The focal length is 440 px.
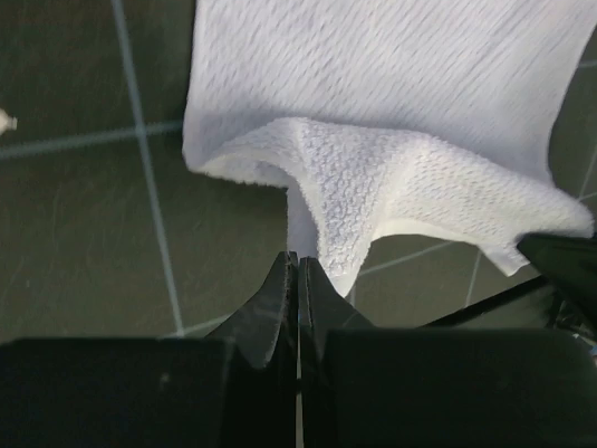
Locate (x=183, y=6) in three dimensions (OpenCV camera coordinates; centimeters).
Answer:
(-4.2, -7.9, 15.6)

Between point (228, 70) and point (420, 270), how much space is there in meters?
0.187

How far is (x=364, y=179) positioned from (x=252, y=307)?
109 mm

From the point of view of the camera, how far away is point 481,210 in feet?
0.805

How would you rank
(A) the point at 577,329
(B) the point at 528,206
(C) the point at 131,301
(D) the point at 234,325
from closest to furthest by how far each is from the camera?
(D) the point at 234,325, (C) the point at 131,301, (B) the point at 528,206, (A) the point at 577,329

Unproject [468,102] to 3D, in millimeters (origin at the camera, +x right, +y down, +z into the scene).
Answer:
(92, -66, 234)

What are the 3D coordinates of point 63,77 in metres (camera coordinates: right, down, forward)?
(-0.082, -0.051, 0.151)

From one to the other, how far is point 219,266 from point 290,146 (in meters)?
0.076

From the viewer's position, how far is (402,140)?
0.659 feet

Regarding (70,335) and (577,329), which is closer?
(70,335)

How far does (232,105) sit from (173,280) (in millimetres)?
88

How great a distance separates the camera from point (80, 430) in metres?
0.030

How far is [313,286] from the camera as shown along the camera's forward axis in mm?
108

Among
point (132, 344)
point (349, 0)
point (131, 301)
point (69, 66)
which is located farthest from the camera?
point (131, 301)

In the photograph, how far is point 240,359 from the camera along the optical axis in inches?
1.59

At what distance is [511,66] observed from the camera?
235mm

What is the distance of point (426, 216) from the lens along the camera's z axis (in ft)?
0.772

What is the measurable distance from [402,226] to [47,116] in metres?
0.175

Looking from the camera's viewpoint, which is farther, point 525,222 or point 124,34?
point 525,222

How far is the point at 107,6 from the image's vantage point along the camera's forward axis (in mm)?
146

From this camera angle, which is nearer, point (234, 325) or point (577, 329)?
point (234, 325)

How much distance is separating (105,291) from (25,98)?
8.8 cm

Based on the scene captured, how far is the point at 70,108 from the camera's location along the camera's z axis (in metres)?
0.156
